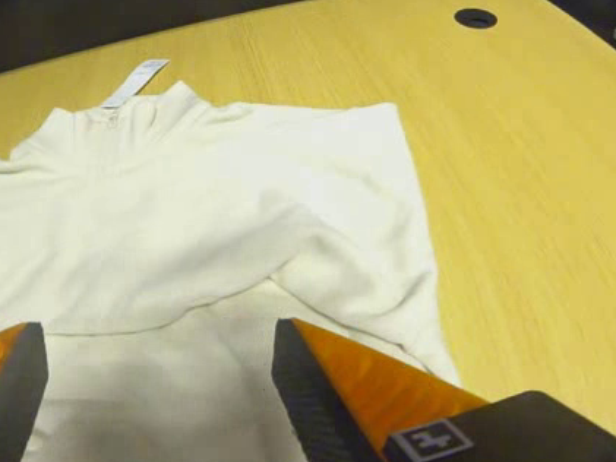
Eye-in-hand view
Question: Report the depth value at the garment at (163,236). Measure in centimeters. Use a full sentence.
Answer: Seen from the camera, the garment at (163,236) lies at a depth of 34.6 cm.

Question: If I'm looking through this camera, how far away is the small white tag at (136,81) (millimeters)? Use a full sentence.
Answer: The small white tag at (136,81) appears at a camera distance of 511 mm.

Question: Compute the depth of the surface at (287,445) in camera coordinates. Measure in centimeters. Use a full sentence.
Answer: The surface at (287,445) lies at roughly 24.2 cm from the camera.

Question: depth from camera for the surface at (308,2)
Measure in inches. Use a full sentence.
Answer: The estimated depth of the surface at (308,2) from the camera is 23.7 in.

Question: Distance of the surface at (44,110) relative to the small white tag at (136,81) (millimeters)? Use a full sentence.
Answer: The Euclidean distance from the small white tag at (136,81) to the surface at (44,110) measures 128 mm.

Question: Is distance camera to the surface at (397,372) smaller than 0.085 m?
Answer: no

